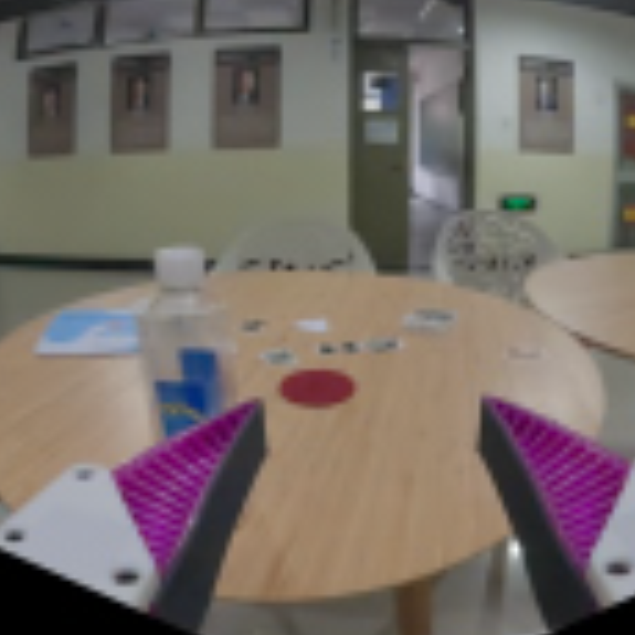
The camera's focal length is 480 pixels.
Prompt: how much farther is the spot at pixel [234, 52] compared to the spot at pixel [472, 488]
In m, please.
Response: 3.47 m

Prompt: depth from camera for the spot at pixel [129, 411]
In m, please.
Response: 0.51 m

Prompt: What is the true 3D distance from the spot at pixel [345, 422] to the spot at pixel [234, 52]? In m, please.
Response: 4.23 m

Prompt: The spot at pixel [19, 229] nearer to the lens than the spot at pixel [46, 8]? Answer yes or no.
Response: no

